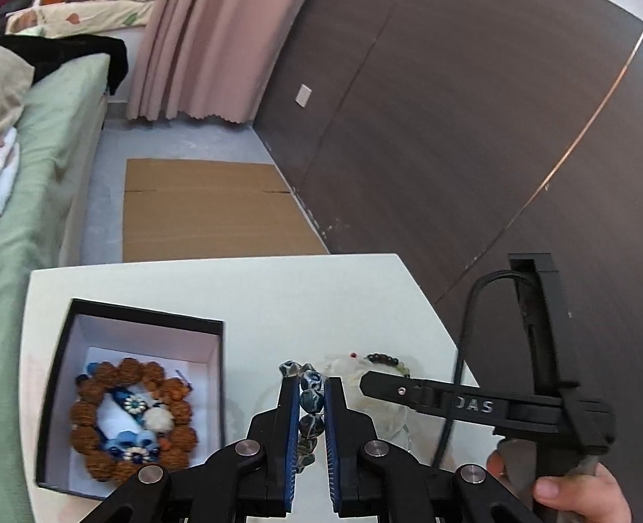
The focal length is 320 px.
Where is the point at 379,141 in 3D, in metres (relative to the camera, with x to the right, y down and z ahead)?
(0.179, -0.378, 0.926)

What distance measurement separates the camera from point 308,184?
4.080 ft

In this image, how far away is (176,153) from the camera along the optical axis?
4.015 ft

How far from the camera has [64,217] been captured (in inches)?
16.31

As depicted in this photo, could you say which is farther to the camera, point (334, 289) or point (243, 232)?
point (243, 232)

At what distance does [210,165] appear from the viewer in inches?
49.28

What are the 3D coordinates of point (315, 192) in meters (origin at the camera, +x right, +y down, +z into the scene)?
(-0.021, -0.271, 1.209)

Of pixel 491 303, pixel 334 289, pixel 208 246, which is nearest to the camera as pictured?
pixel 334 289

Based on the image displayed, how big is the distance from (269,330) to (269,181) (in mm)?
1148

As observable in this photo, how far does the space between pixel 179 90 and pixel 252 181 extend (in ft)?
2.081

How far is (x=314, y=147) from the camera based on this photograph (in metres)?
1.203

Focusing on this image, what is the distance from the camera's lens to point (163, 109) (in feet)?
4.331

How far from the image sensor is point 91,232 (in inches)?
30.30

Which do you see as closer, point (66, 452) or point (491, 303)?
point (66, 452)

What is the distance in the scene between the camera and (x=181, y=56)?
3.654 ft

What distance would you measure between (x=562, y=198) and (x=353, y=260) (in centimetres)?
48.7

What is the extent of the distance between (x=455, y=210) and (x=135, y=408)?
75.3cm

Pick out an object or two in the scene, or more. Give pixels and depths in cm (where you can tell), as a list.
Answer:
- dark wall (460,129): 69.2 cm
- brown bead bracelet (131,420)
- blue-grey bead bracelet (311,406)
- black jewelry box (62,339): 13.3 cm
- white table (256,298): 29.0 cm
